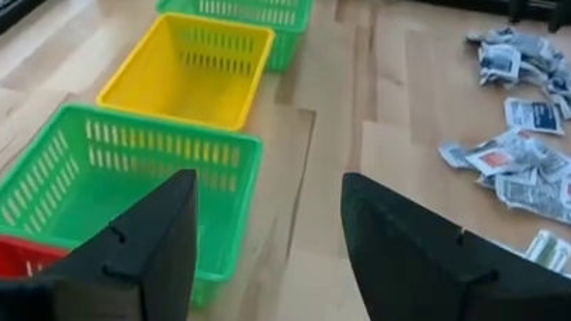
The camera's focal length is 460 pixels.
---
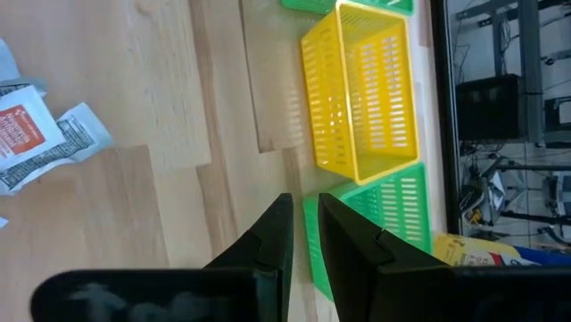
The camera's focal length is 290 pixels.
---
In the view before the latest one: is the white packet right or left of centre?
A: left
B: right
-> B
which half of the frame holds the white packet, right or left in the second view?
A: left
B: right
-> A
